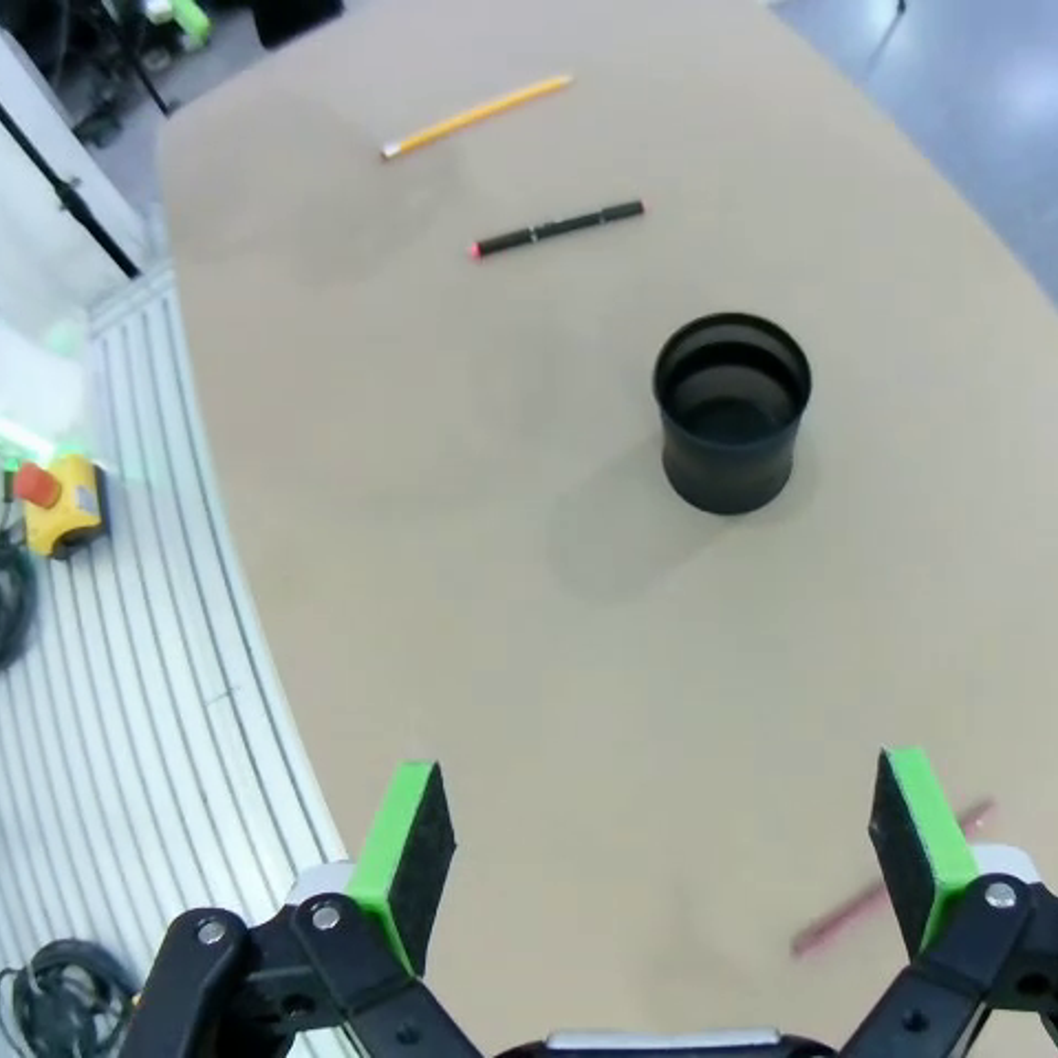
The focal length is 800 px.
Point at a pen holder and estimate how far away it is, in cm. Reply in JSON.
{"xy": [728, 375], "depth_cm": 47.7}
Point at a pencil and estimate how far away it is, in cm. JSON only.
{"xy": [547, 87], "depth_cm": 61.7}
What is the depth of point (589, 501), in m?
0.502
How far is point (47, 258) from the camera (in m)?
1.467
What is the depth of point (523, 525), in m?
0.500
